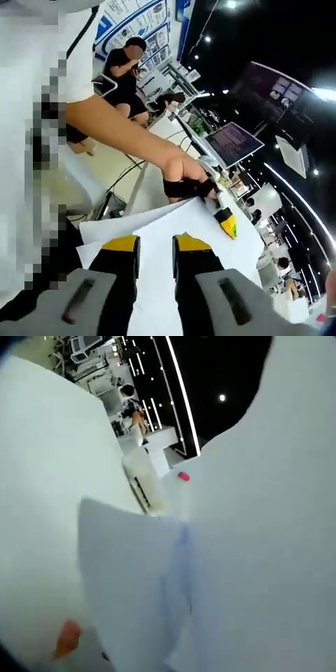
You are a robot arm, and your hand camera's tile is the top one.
Can you tell how far the lit screen at (234, 143) is from the camera?
A. 0.724m
B. 0.446m
C. 1.175m
=> A
What distance separates pixel (135, 153) from the camera?
A. 0.269m
B. 0.469m
C. 0.154m
D. 0.820m
=> A
In the actual world, pixel (225, 153) is how far from the lit screen at (234, 143)?
A. 0.087m
B. 0.138m
=> A
Find the distance between pixel (164, 101) and the camera.
A. 5.701m
B. 3.205m
=> B
how about pixel (264, 88), is it farther than 0.29m from the camera
A. No
B. Yes
=> B
How far from the camera would you say pixel (225, 153) is?
A. 0.710m
B. 0.481m
=> A
